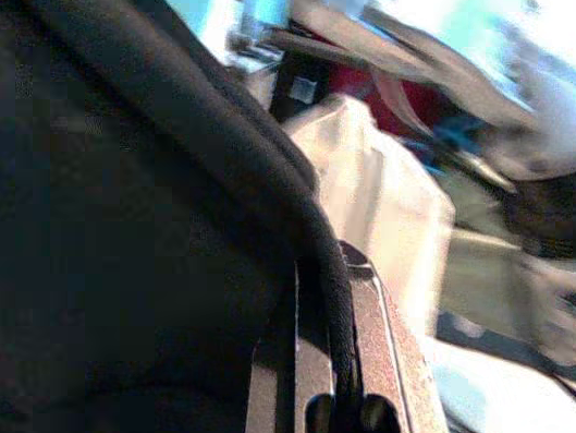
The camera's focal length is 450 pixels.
[request] How far away from the viewer does point (351, 324) sit in millimeters? No need to be exact. Tell me briefly.
[reply] Roughly 71 mm.
[request] How far away from the viewer does point (317, 357) sit in millimeters? No need to be exact. Tell me briefly.
[reply] Roughly 68 mm.
[request] How far away from the viewer does point (241, 181) sit in millimeters? No need to be exact. Tell me briefly.
[reply] Roughly 85 mm.
[request] How far away from the viewer does point (289, 379) sit in millimeters? No need to be exact. Tell me briefly.
[reply] Roughly 66 mm.
[request] How far away from the viewer does point (326, 305) sit in millimeters? No need to be exact. Tell me briefly.
[reply] Roughly 74 mm.
[request] How far away from the viewer does point (326, 348) sit in millimeters? No need to be exact. Tell me briefly.
[reply] Roughly 69 mm.
[request] Point (288, 372) is how far from the camera in millimeters? No need to be exact. Tell me briefly.
[reply] Maybe 66 mm.
